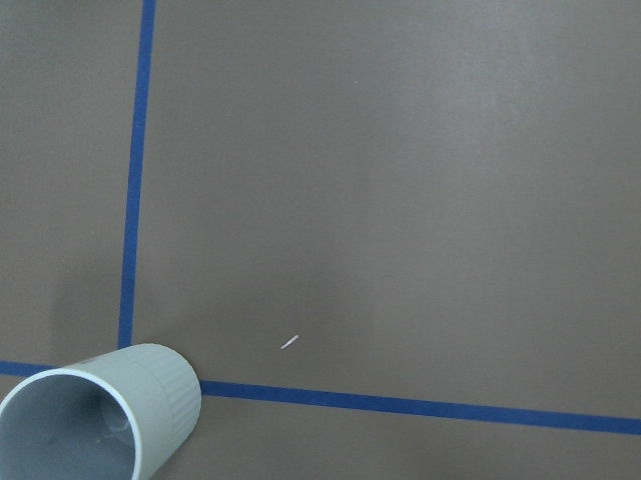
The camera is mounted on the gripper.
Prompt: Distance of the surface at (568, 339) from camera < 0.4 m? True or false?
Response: True

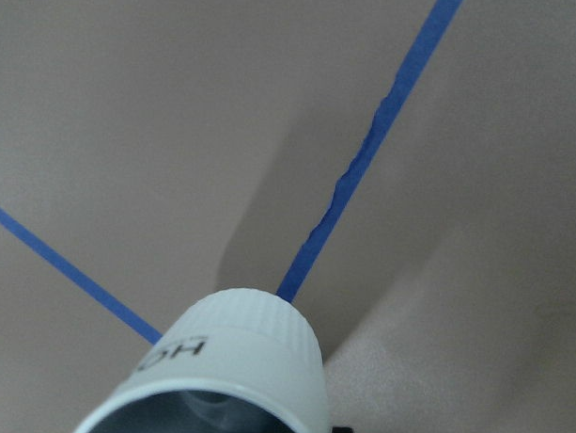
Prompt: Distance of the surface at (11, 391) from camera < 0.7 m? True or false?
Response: True

